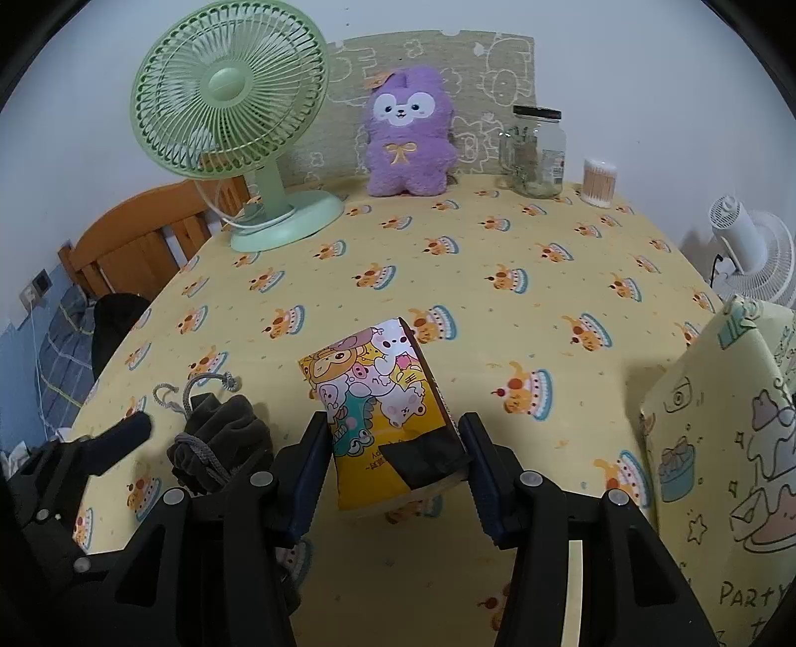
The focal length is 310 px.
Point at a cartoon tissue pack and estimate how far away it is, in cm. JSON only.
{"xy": [399, 450], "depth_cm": 9.6}
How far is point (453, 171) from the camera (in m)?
0.479
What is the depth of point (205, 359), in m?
0.221
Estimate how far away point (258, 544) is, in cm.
5.1
